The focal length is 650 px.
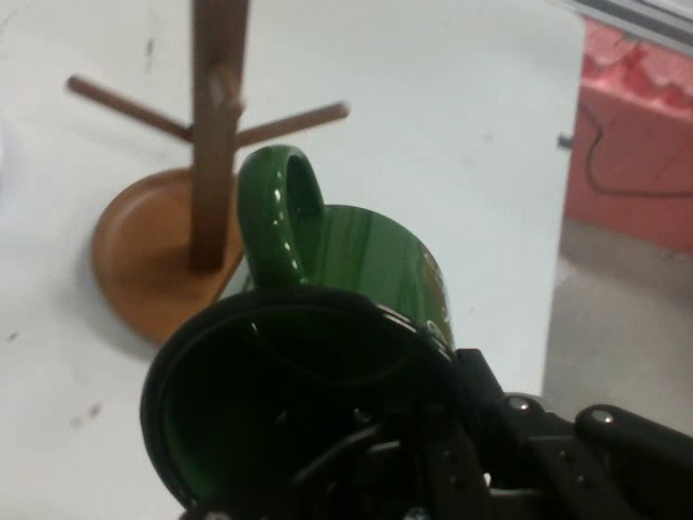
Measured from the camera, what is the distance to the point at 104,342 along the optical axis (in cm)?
42.2

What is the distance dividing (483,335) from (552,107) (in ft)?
0.871

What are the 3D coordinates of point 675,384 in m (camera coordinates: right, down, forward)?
(0.594, 0.226, 1.198)

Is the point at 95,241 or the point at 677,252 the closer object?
the point at 95,241

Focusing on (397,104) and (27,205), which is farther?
(397,104)

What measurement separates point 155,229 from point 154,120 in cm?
13.6

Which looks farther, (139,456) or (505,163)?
(505,163)

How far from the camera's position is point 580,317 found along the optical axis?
121.6cm

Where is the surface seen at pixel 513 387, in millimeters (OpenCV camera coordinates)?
(117, 91, 464)

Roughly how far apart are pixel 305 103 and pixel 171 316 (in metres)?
0.235

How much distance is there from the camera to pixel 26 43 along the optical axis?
1.765 ft

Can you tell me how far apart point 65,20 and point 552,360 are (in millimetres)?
929

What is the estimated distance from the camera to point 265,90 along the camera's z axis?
22.30 inches

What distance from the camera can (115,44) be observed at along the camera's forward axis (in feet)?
1.829

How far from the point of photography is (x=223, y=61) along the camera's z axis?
29.1 cm

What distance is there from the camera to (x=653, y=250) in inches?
52.63

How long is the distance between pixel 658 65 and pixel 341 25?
66.2 cm

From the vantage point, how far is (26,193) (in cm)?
46.8

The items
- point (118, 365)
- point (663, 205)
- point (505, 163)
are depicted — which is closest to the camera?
point (118, 365)

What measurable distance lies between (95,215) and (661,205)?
1.092 meters

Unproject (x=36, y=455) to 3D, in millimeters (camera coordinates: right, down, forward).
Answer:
(-179, 113, 380)

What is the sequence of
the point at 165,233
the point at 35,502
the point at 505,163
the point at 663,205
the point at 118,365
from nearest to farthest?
the point at 35,502 → the point at 118,365 → the point at 165,233 → the point at 505,163 → the point at 663,205

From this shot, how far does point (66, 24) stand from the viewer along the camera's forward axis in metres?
0.558
